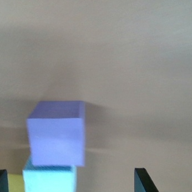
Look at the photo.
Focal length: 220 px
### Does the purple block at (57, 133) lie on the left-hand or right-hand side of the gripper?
left

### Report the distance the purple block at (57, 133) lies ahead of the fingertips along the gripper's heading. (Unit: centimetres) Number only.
6.8

